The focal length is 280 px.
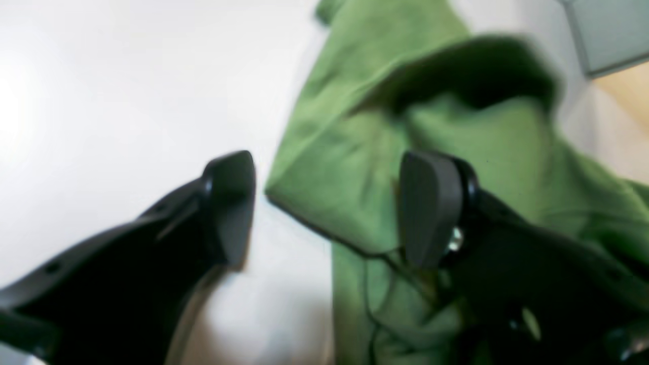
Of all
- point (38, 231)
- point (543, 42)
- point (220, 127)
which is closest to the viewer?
point (38, 231)

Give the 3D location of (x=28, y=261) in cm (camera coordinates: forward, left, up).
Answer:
(8.2, 9.2, -2.3)

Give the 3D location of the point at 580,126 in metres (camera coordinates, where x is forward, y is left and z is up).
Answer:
(0.313, -0.289, 0.068)

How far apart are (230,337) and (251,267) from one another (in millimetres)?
27

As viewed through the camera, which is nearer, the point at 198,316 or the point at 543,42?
the point at 198,316

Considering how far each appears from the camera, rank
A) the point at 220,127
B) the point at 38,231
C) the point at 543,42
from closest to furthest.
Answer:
1. the point at 38,231
2. the point at 220,127
3. the point at 543,42

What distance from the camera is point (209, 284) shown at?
0.106 meters

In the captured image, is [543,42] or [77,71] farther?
[543,42]

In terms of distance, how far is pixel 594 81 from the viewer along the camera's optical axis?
0.360m

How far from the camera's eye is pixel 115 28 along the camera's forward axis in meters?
0.100

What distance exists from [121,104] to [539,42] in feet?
1.258

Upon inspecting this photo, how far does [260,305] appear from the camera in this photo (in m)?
0.113

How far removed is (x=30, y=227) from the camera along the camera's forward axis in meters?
0.083

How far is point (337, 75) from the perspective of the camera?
5.18 inches

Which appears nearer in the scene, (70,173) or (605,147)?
(70,173)

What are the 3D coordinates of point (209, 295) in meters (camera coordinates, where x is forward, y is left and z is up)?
(0.106, 0.046, -0.042)

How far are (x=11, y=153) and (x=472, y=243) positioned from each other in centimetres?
14.1

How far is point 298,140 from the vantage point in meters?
0.121

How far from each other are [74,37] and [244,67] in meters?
0.058

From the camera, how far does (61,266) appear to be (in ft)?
0.164

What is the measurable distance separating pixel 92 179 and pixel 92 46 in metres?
0.047

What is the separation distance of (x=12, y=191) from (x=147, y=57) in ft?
0.202

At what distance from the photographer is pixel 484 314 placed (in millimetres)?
74
